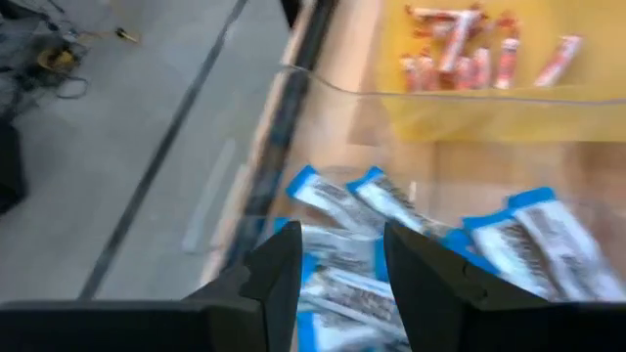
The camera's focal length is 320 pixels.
[INFO] tool tip to the yellow tray at pixel (x=574, y=111): 0.198 m
